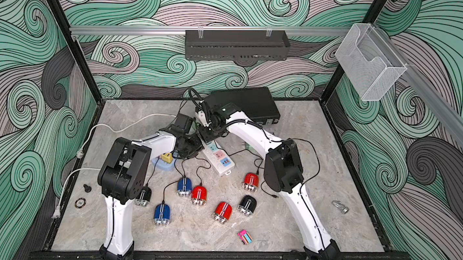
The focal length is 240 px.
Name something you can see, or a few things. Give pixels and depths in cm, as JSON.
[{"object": "black shaver", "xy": [248, 204], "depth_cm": 85.2}, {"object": "small tape ring", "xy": [80, 203], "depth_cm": 88.6}, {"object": "pink striped small box", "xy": [246, 238], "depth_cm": 77.7}, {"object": "white power cord", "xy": [79, 154], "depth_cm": 106.0}]
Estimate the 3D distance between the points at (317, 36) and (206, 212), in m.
0.861
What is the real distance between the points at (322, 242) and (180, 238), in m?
0.441
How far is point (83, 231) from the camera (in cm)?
82.4
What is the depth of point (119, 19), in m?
0.961
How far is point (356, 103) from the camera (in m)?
1.033
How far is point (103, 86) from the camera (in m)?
1.218
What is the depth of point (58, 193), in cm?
93.7
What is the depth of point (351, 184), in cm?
93.7
